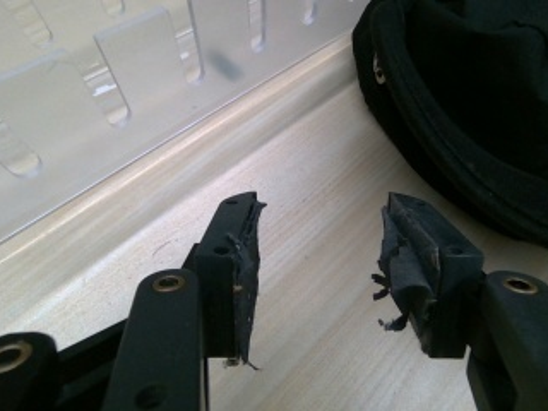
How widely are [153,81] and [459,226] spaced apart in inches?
6.14

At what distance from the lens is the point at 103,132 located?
0.157m

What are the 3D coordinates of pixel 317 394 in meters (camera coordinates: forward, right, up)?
(0.136, 0.016, -0.070)

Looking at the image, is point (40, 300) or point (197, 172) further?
point (197, 172)

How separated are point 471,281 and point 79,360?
0.246ft

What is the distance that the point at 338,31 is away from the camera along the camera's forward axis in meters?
0.234

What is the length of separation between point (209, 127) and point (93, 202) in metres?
0.068

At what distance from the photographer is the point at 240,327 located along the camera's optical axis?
0.080m

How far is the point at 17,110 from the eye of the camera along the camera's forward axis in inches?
4.98

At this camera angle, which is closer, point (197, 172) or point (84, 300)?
point (84, 300)

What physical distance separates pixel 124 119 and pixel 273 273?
0.299ft

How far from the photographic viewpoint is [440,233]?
8.1 centimetres

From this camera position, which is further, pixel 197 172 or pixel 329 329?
pixel 197 172

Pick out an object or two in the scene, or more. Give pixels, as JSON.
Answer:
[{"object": "cap", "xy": [530, 103]}]

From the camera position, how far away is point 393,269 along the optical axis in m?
0.087

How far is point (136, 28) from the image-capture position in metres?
0.136

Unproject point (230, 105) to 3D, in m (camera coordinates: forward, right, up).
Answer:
(0.208, -0.024, 0.056)

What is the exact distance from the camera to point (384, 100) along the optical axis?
0.206 meters
